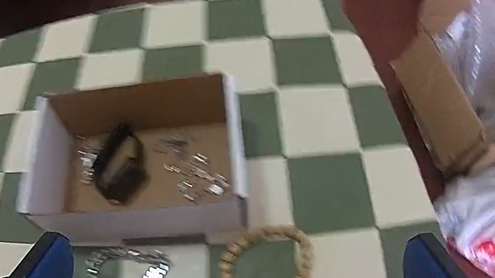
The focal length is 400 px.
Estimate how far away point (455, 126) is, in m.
0.695
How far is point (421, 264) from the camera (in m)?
0.093
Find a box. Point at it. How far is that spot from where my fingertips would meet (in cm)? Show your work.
Where the fingertips would meet: at (240, 232), depth ≈ 12.9 cm
Box: at (202, 104), depth ≈ 36.7 cm
Forward = object depth - fingertip depth = 36.7 - 12.9 = 23.8 cm
Right of the fingertips ≈ -3.3 cm
Down from the fingertips ≈ -5.3 cm
Total distance = √(forward² + right² + down²) = √(23.8² + (-3.3)² + (-5.3)²) = 24.6 cm
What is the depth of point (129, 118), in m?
0.371
